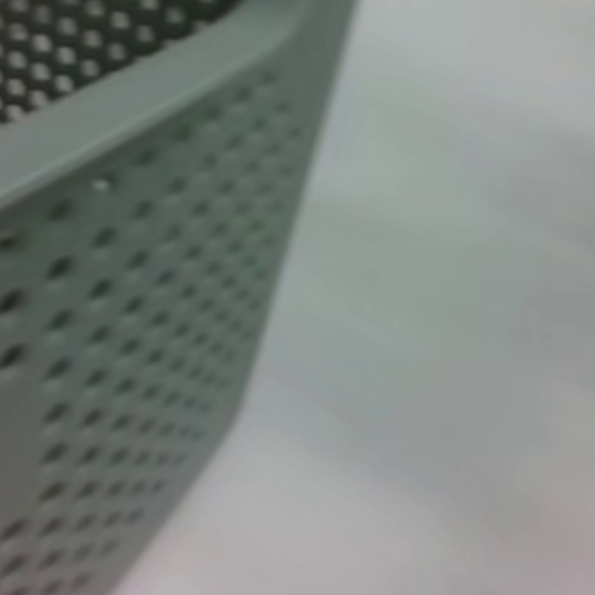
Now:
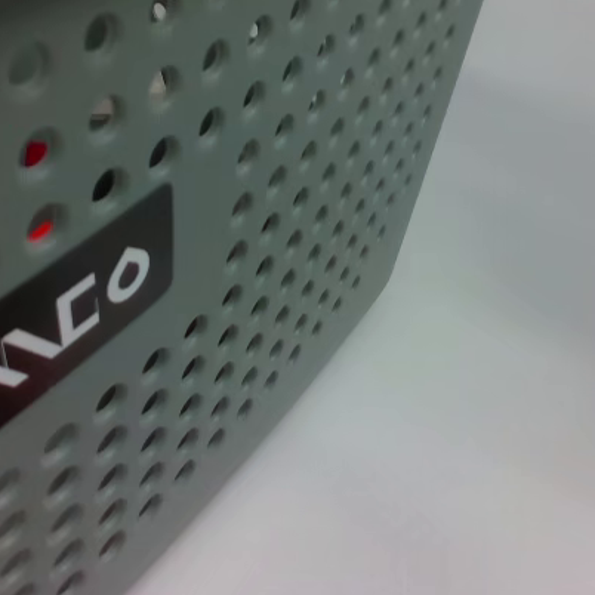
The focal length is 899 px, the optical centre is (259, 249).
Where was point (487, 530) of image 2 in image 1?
out of view
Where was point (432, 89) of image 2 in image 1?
[264, 256]
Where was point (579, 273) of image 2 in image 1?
[424, 398]
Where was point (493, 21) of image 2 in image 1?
[353, 138]
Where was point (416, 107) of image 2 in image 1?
[248, 275]
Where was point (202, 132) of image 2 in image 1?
[0, 368]
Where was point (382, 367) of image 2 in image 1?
[233, 507]
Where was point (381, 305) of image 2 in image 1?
[235, 440]
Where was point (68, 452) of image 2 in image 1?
out of view
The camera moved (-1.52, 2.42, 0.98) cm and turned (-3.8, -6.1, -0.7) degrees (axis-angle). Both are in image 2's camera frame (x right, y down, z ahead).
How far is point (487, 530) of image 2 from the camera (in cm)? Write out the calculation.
In image 1: out of view, so can't triangulate
Depth ≈ 22.1 cm
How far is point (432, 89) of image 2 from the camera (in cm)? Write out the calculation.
In image 1: (264, 256)
Lens distortion: small
Without the rotation = (264, 256) rotated by (3.8, 6.1, 0.7) degrees = (361, 197)
Disparity in y = 197 − 89 = 108 px
Pixels from centre = 197 − 249 = -52 px
Depth = (focal length × move down − pixels from centre × move ahead) ÷ disparity = (899 × 2.42 − (-52) × 0.98) ÷ 108 = (2175.58 − (-50.96)) ÷ 108 = 2226.54 ÷ 108 = 20.6 cm
